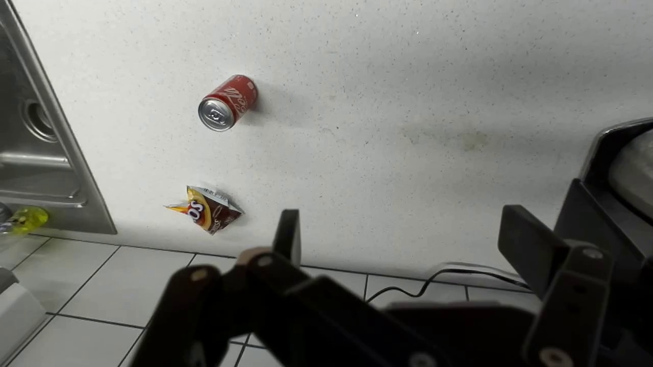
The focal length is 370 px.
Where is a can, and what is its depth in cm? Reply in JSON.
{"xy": [227, 102], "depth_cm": 53.6}
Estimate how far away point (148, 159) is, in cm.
75.4
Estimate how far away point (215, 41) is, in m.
0.591
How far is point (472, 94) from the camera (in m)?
0.557
